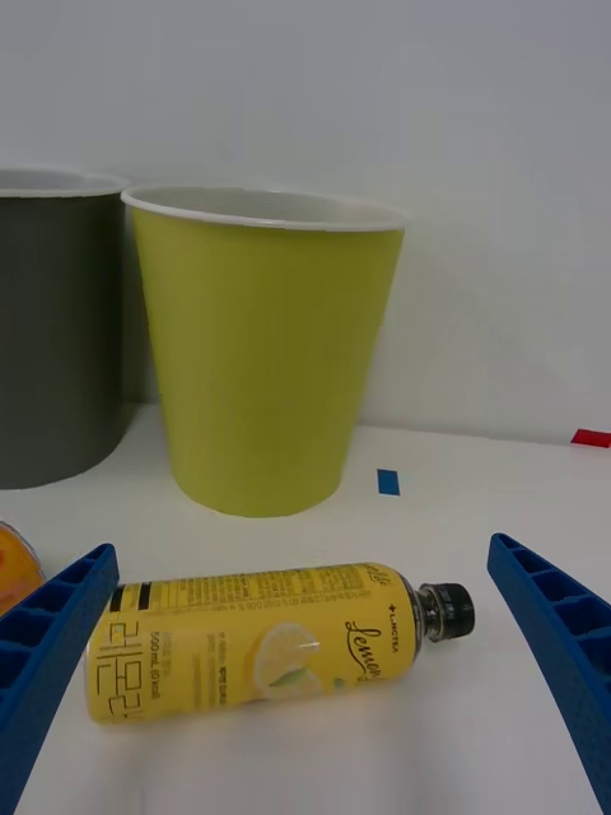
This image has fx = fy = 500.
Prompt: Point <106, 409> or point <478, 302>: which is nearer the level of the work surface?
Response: Point <106, 409>.

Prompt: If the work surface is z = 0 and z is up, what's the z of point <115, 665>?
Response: 5.5 cm.

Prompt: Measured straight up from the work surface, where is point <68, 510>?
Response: 0.0 cm.

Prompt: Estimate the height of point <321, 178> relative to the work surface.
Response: 24.7 cm.

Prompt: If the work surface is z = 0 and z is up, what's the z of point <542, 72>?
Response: 34.2 cm.

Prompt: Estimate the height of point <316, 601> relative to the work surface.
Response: 6.4 cm.

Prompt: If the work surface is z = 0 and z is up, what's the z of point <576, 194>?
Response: 25.6 cm.

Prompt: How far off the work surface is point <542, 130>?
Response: 30.2 cm.

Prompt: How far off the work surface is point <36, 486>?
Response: 0.0 cm.

